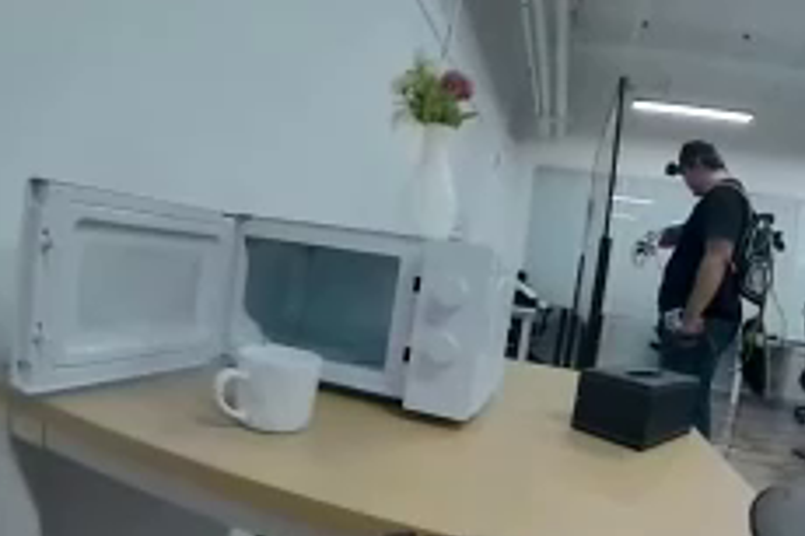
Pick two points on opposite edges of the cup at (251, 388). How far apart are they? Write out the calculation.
Real size ≈ 11.8 cm
Edge pixels: (215, 388), (316, 388)
Apparent size = 316 - 215 = 101 px
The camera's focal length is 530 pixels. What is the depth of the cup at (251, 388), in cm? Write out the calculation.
Depth = focal length * real size / apparent size = 530 * 11.8 / 101 = 61.9 cm
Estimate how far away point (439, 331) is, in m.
0.710
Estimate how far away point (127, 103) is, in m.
0.839
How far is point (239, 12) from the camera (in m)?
1.103
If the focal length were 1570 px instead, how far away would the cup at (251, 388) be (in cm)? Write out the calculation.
Depth = focal length * real size / apparent size = 1570 * 11.8 / 101 = 183.4 cm
